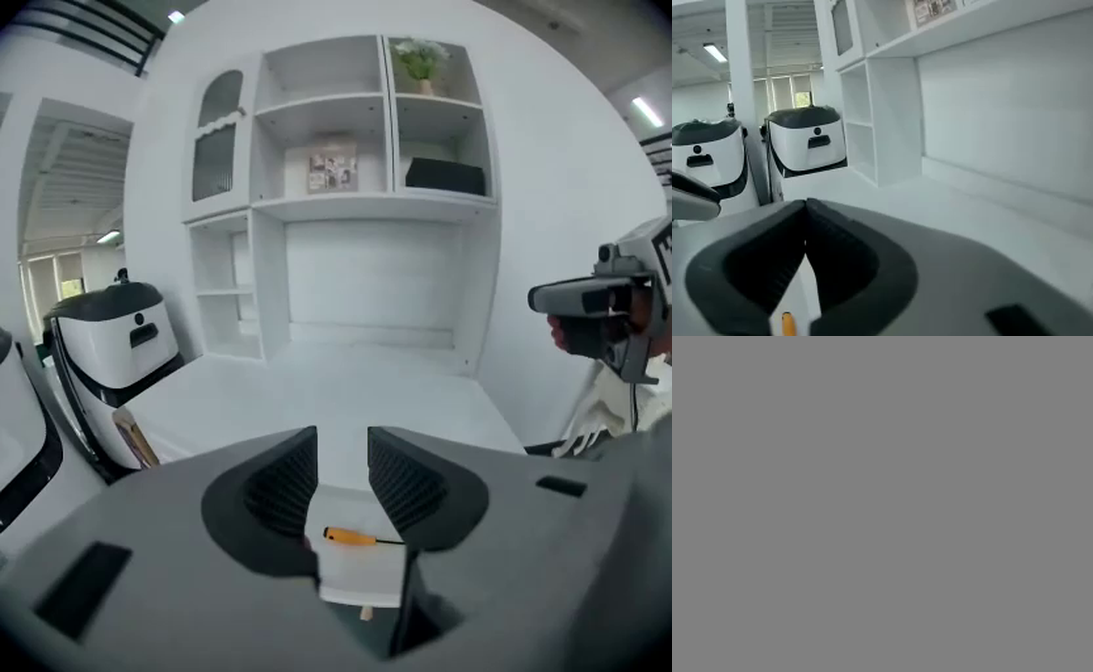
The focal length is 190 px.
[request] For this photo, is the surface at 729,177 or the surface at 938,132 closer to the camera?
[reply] the surface at 938,132
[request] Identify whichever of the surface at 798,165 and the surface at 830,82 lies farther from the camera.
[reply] the surface at 830,82
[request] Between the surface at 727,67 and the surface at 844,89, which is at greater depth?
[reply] the surface at 727,67
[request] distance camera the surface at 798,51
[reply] roughly 358 centimetres
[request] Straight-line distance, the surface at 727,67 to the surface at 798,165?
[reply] roughly 433 centimetres
